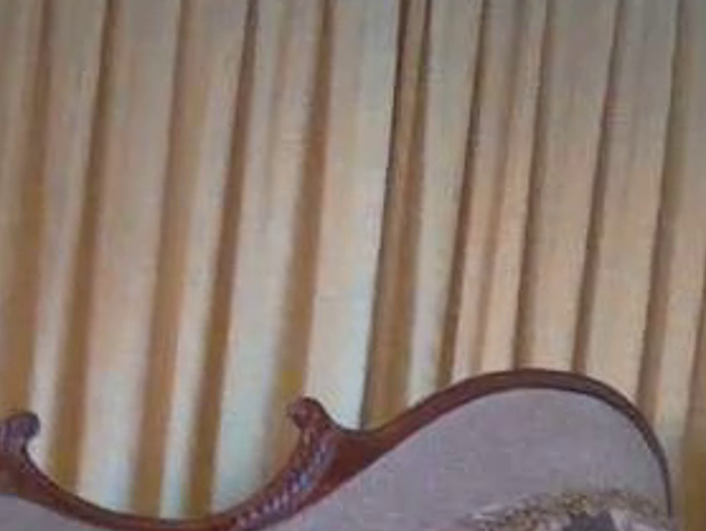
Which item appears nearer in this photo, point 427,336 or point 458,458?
point 458,458

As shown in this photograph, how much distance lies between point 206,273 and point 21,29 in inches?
28.82

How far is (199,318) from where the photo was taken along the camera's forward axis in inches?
96.68

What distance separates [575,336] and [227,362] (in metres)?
0.948

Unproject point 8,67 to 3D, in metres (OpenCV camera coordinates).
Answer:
(-0.825, -0.475, 2.374)

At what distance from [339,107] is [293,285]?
0.462 metres

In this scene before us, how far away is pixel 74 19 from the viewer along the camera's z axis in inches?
95.61

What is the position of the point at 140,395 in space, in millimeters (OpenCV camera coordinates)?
(-521, 317, 2399)

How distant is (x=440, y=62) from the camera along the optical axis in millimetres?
2699

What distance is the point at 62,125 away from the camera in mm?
2398

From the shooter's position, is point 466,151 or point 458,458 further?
point 466,151

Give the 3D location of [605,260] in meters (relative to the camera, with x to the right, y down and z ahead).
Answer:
(0.665, -0.005, 2.795)

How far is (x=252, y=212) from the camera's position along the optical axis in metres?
2.512

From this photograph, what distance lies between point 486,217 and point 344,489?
0.996 m

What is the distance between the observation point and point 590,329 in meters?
2.770

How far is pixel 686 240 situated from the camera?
2.861 metres

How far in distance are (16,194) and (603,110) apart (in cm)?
155.1

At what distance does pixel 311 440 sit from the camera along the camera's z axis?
198.1cm

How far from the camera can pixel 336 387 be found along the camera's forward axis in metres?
2.494

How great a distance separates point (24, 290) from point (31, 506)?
2.327 feet

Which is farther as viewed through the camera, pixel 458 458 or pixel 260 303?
pixel 260 303
